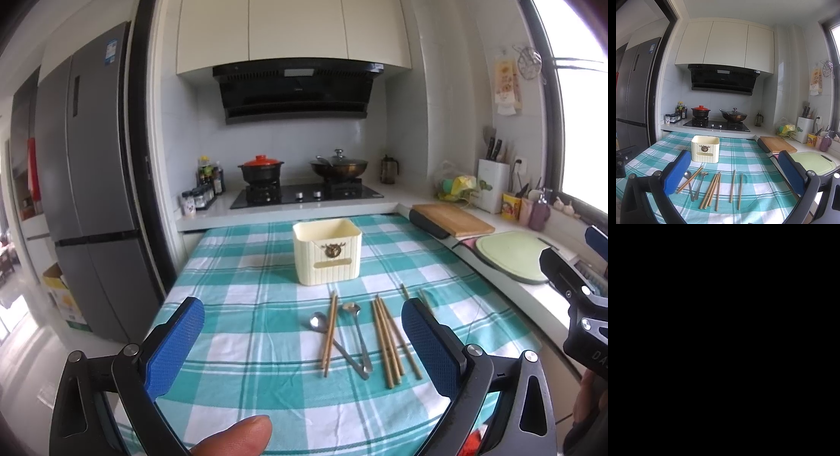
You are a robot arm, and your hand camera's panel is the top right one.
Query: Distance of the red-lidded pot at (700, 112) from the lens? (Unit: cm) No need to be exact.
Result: Around 124 cm.
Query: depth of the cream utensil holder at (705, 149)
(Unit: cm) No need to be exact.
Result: Close to 55 cm.
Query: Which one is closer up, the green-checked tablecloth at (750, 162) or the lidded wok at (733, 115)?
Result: The green-checked tablecloth sits closer.
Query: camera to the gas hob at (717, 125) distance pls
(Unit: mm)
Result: It's 1268 mm away.
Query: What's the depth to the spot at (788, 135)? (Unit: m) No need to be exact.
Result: Maybe 0.92 m.
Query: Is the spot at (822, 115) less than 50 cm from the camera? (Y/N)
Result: N.
